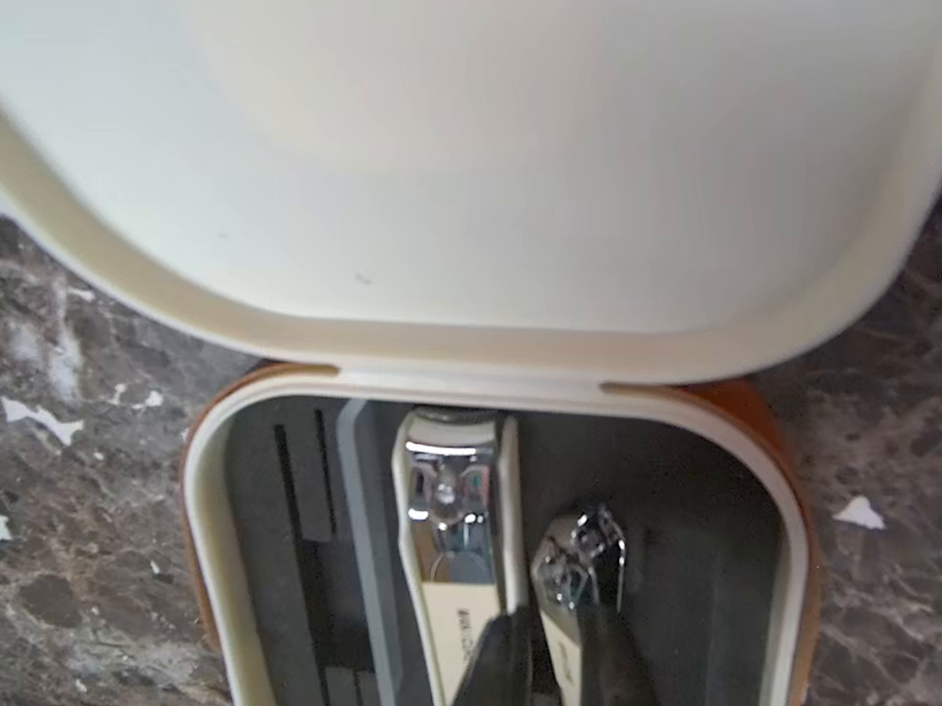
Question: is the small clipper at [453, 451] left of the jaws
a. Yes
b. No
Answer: a.

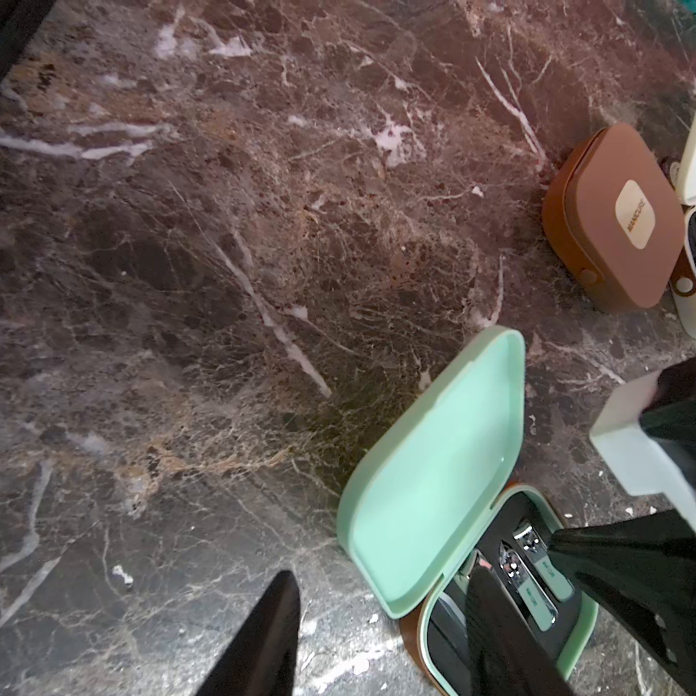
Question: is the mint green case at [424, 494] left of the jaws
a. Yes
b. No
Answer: b.

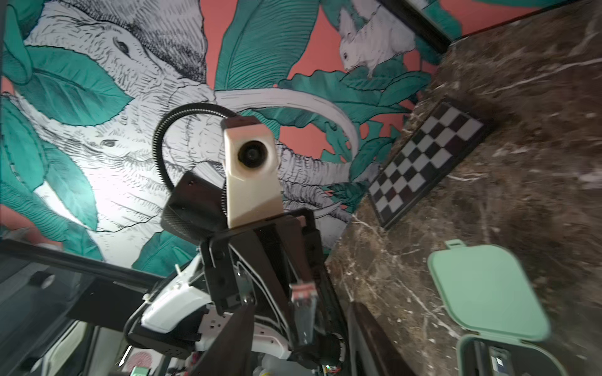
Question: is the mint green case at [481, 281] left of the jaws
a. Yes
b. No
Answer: b.

